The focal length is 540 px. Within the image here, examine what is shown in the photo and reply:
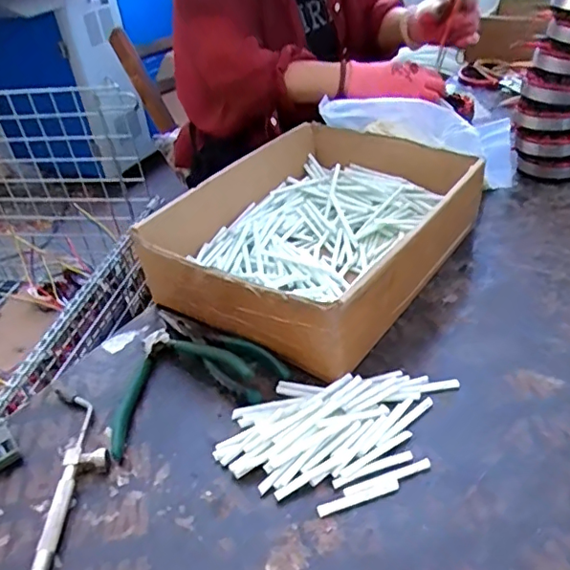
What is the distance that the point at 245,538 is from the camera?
0.365m

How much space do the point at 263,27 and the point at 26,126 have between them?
63.8 cm

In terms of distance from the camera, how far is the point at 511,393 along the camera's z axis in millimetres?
444

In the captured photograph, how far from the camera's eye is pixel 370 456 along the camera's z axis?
0.403 metres

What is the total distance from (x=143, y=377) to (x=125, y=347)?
0.044 meters

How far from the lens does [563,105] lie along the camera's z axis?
657 millimetres

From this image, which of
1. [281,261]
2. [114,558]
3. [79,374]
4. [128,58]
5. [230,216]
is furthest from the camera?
[128,58]

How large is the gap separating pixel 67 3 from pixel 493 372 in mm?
1762

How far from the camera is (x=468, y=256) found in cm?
60.2

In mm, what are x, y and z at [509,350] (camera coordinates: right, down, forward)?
(199, 58, 482)

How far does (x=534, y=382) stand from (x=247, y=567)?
0.272m

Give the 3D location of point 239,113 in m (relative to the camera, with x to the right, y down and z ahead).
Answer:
(-0.079, -0.298, 0.944)

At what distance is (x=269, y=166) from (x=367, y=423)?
0.356 metres

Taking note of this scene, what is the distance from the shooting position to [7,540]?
1.249 ft

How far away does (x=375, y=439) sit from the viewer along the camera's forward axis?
41.3cm

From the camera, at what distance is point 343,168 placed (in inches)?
27.34

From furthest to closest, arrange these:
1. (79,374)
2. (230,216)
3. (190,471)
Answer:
(230,216) → (79,374) → (190,471)

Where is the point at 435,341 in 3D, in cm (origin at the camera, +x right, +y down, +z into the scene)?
(13.8, 5.2, 50.0)

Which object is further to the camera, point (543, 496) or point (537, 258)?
point (537, 258)

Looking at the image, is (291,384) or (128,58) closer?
(291,384)

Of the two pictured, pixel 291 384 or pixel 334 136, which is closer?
pixel 291 384

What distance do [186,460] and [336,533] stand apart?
4.94 inches

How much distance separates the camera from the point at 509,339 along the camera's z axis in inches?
19.40
